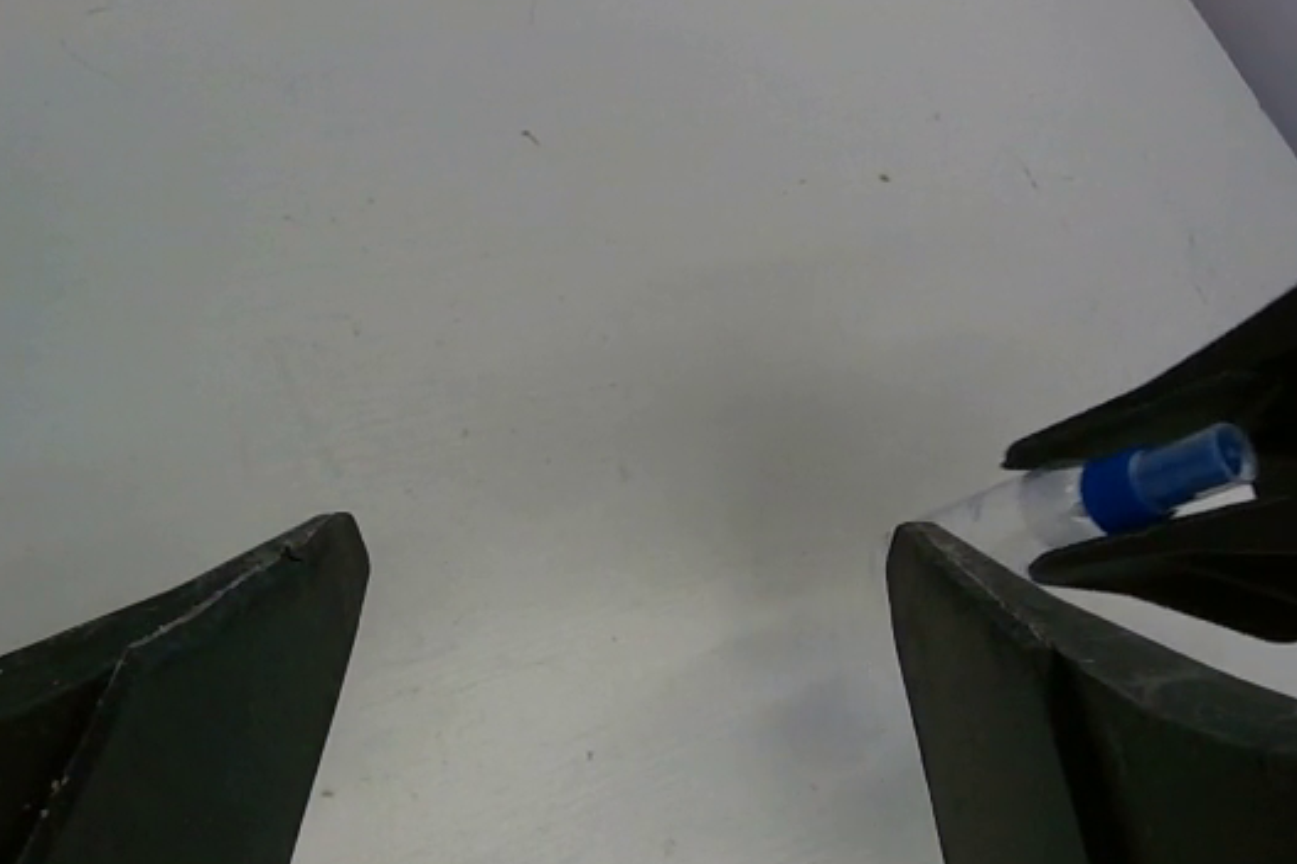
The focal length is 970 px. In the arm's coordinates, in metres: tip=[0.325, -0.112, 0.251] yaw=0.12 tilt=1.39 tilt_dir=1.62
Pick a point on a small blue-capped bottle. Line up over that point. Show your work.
Small blue-capped bottle: pixel (1044, 510)
Spot straight below the gripper: (417, 768)
Gap right in the image ≈ 0.155 m
Gap up in the image ≈ 0.058 m
Image right, in the arm's axes = (cos(yaw), sin(yaw)) = (cos(0.12), sin(0.12)) = (0.993, 0.120)
Image up, in the arm's axes = (-sin(yaw), cos(yaw)) = (-0.120, 0.993)
Move = gap right * image right + gap up * image up = 0.155 * (0.993, 0.120) + 0.058 * (-0.120, 0.993) = (0.147, 0.076) m
New position = tip + move = (0.325, -0.112) + (0.147, 0.076) = (0.472, -0.036) m
Distance to move = sqrt(0.147^2 + 0.076^2) = 0.165 m
Lined up before moving (within 0.02 m)? 0.165 >= 0.02, so no
